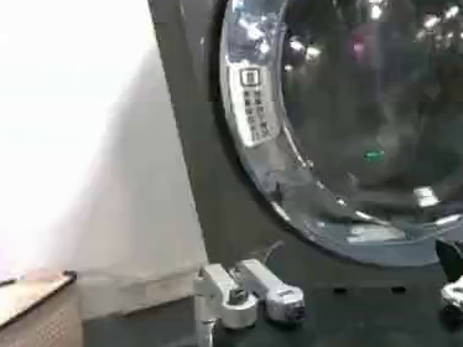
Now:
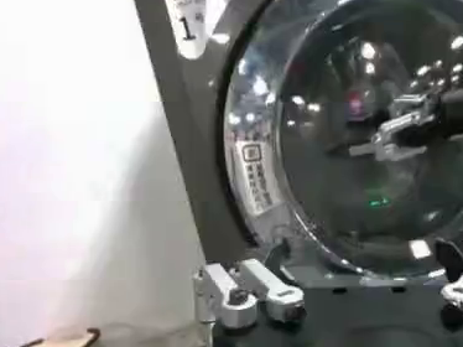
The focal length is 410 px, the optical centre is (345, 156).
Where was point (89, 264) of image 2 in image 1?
[69, 205]
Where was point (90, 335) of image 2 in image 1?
[67, 277]
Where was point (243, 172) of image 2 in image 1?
[239, 99]
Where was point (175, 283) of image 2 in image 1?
[158, 230]
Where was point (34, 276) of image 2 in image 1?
[10, 214]
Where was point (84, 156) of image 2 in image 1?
[67, 92]
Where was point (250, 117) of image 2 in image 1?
[250, 39]
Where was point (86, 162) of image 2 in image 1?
[68, 99]
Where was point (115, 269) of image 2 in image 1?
[96, 212]
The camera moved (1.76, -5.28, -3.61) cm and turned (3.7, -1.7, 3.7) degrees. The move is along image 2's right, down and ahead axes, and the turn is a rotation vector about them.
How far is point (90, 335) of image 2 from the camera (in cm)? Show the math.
In image 1: (67, 277)
Lens distortion: small
Corrected for the turn = (67, 277) rotated by (-3.7, 1.7, -3.7) degrees = (88, 321)
Parallax in y = 321 − 335 = -14 px
Pixels from centre = 321 − 156 = 165 px
Depth = (focal length × move down − pixels from centre × move ahead) / parallax = (410 × (-5.28) − 165 × (-3.61)) / (-14) = (-2164.8 − (-595.65)) / (-14) = -1569.15 / (-14) = 112.1 cm
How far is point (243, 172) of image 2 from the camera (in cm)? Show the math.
In image 1: (239, 99)
Lens distortion: small
Corrected for the turn = (239, 99) rotated by (-3.7, 1.7, -3.7) degrees = (250, 133)
Parallax in y = 133 − 172 = -39 px
Pixels from centre = 133 − 156 = -23 px
Depth = (focal length × move down − pixels from centre × move ahead) / parallax = (410 × (-5.28) − (-23) × (-3.61)) / (-39) = (-2164.8 − 83.03) / (-39) = -2247.83 / (-39) = 57.6 cm
